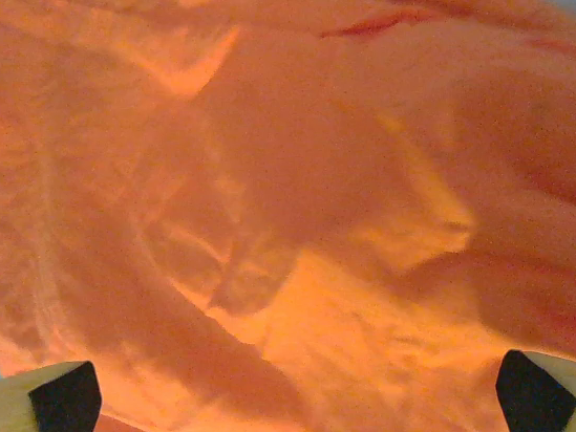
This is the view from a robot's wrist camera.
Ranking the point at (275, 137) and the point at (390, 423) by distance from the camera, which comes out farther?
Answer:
It would be the point at (275, 137).
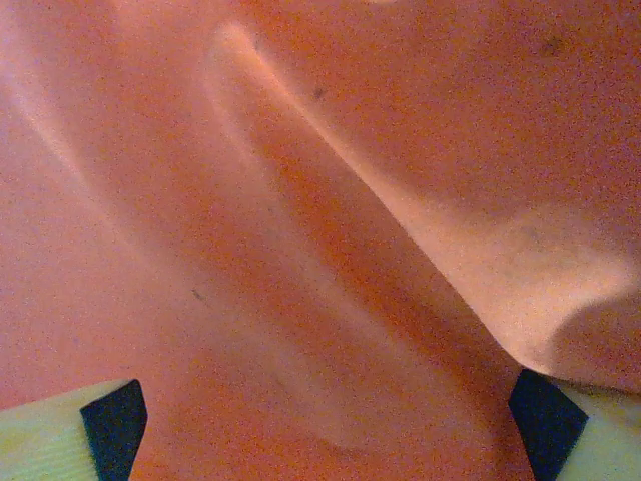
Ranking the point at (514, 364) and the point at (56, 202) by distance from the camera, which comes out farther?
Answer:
It would be the point at (56, 202).
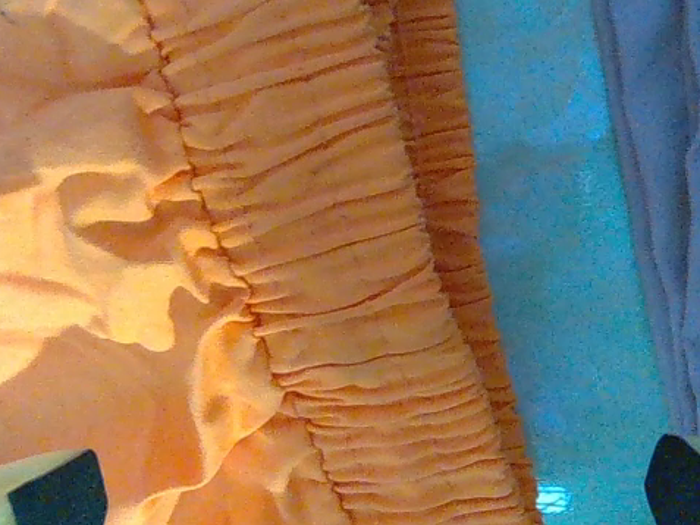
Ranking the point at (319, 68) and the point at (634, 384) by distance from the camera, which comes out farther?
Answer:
It would be the point at (634, 384).
